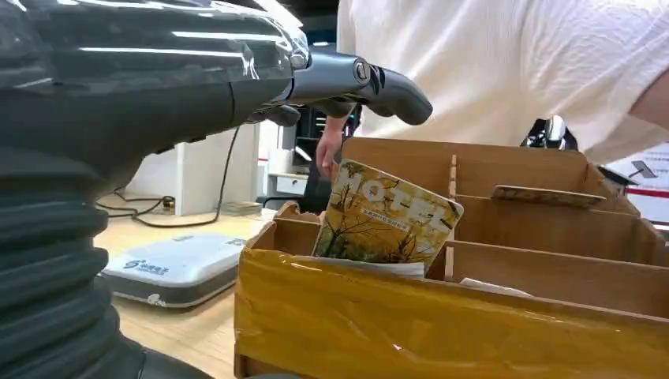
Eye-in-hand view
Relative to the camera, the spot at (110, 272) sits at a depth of 256 millimeters.
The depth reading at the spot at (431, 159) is 272 millimeters.
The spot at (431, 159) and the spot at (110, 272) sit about 261 millimeters from each other.
